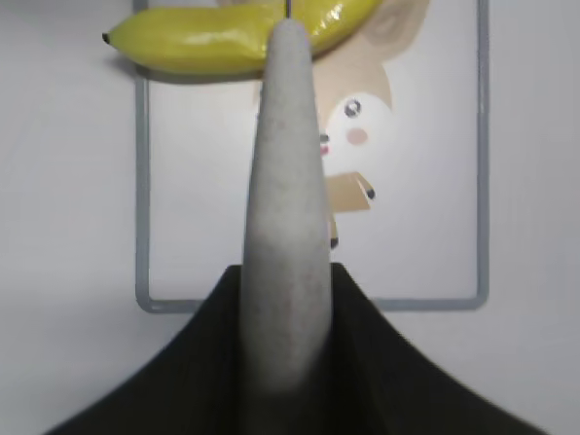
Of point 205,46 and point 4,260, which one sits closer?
point 205,46

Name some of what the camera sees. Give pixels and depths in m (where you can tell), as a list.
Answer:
- knife handle (284, 163)
- banana (202, 38): 0.259 m

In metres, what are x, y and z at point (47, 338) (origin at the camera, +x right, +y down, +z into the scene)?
(-0.145, 0.072, 0.289)

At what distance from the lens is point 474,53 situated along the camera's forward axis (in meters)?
0.301

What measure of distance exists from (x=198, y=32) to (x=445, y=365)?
251 millimetres

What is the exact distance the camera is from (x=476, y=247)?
0.305 meters

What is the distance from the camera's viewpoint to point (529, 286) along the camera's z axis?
310mm

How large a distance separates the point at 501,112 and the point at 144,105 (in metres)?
0.223

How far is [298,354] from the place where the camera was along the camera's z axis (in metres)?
0.090

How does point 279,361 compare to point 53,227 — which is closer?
point 279,361

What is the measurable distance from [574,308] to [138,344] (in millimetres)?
277

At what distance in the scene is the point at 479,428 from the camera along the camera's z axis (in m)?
0.059

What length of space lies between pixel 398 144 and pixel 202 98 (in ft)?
0.408

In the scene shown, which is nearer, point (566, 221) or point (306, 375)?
point (306, 375)

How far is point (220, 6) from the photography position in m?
0.288

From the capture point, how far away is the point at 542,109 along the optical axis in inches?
12.07

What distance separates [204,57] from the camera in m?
0.263

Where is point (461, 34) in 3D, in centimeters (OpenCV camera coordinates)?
(10.8, -11.5, 30.0)
